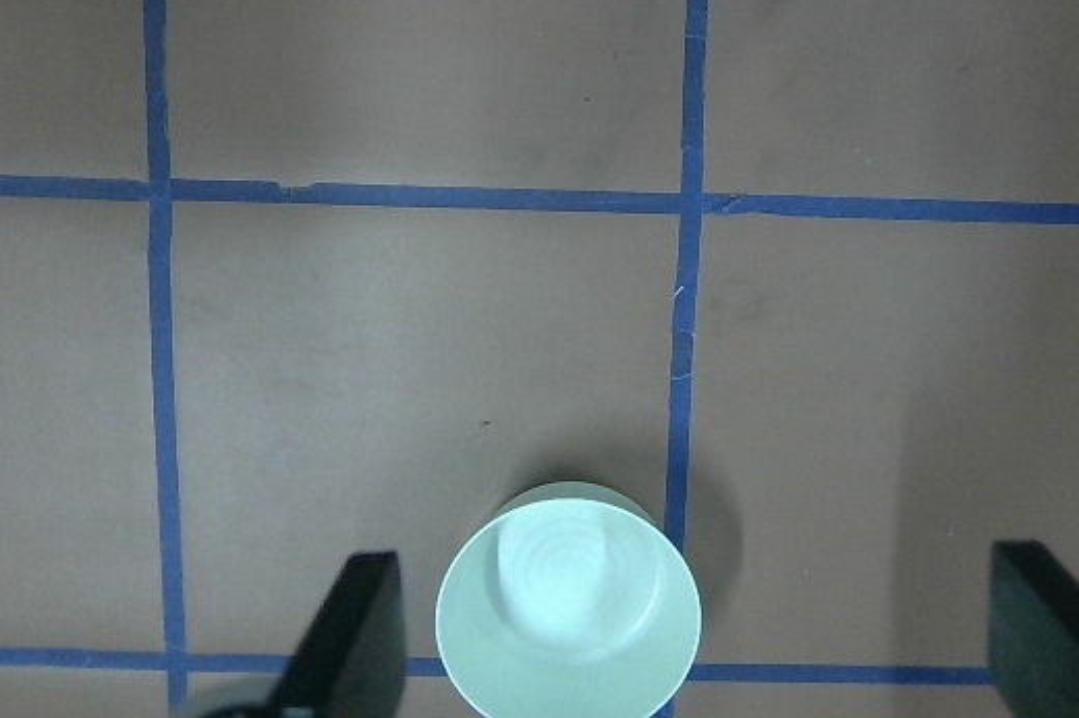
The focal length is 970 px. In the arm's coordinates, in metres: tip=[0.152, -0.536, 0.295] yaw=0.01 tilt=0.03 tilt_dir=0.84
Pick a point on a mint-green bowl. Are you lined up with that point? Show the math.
Mint-green bowl: at (567, 631)
Where the gripper would land: (632, 288)
Error right in the image ≈ -0.035 m
Error up in the image ≈ -0.175 m
Image right, in the arm's axes = (cos(yaw), sin(yaw)) = (cos(0.01), sin(0.01)) = (1.000, 0.010)
Image up, in the arm's axes = (-sin(yaw), cos(yaw)) = (-0.010, 1.000)
Move = error right × image right + error up × image up = -0.035 × (1.000, 0.010) + (-0.175) × (-0.010, 1.000) = (-0.033, -0.175) m
Target = tip + move = (0.152, -0.536) + (-0.033, -0.175) = (0.119, -0.711) m
Length of the move = √((-0.033)² + (-0.175)²) = 0.178 m
Lined up (within 0.02 m)? 0.178 ≥ 0.02, so no
